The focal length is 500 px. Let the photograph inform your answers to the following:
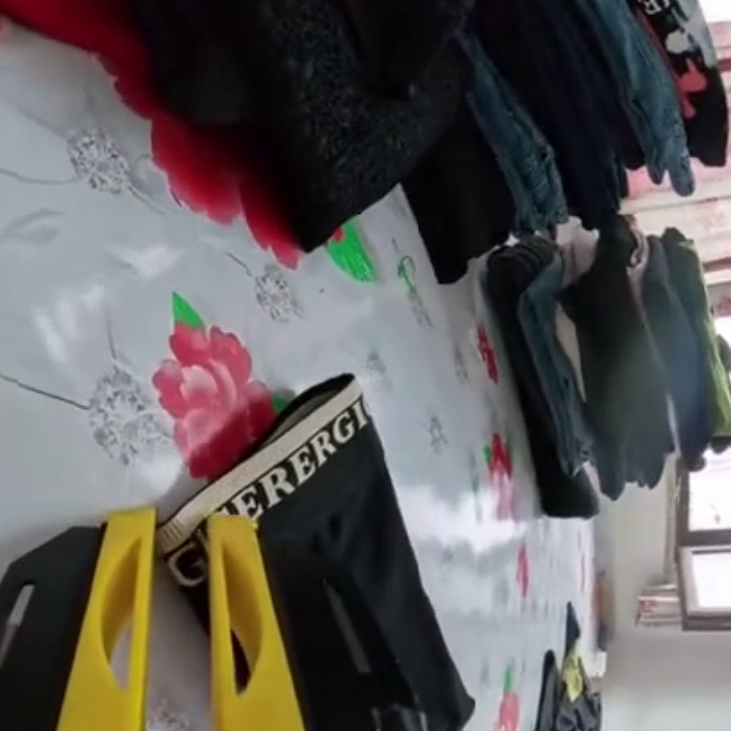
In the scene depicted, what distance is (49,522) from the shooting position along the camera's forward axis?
0.443ft

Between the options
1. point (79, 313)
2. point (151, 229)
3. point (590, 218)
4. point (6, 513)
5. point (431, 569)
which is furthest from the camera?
point (590, 218)

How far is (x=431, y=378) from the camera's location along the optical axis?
0.529 metres

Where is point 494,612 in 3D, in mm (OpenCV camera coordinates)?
(184, 300, 606)

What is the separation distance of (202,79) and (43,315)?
0.553ft

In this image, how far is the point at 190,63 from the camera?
0.249m

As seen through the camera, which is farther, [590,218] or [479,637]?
[590,218]

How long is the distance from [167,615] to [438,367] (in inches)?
16.97

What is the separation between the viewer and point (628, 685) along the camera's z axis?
2.275 metres

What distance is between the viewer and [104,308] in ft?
0.619

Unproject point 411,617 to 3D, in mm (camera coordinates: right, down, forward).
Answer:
(42, 177, 340)

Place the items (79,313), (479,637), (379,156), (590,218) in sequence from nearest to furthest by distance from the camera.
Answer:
(79,313) < (379,156) < (479,637) < (590,218)

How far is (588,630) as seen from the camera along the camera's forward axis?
6.500 feet

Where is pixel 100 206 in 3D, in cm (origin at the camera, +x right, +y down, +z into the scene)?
(-11.1, -7.8, 20.5)

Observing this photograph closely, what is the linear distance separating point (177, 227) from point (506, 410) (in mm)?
699

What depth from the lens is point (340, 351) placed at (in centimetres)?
36.3

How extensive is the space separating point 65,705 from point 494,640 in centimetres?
65.9

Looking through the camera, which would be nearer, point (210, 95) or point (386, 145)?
point (210, 95)

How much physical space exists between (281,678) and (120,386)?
0.483 feet

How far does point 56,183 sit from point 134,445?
12.0cm

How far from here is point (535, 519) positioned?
94.7cm

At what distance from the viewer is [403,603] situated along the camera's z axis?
1.092ft
